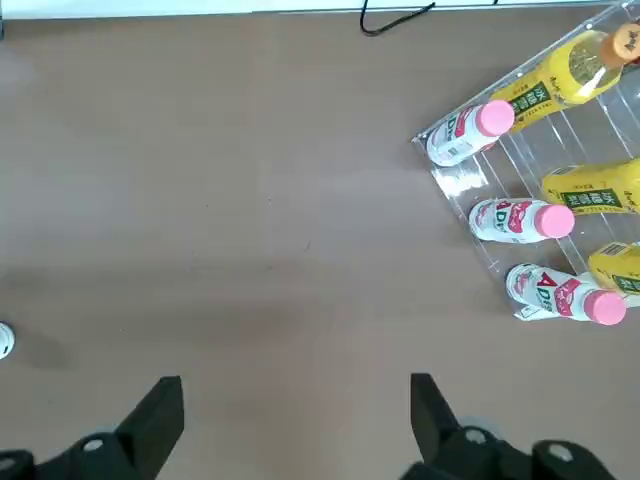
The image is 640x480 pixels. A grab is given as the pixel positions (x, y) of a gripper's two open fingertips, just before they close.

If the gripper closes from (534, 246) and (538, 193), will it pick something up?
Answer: Yes

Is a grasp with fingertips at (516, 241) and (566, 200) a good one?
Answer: Yes

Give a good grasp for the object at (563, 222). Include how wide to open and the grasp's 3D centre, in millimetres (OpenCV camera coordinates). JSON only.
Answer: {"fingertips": [[534, 247], [537, 192]], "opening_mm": 68, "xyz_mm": [263, -26, 471]}

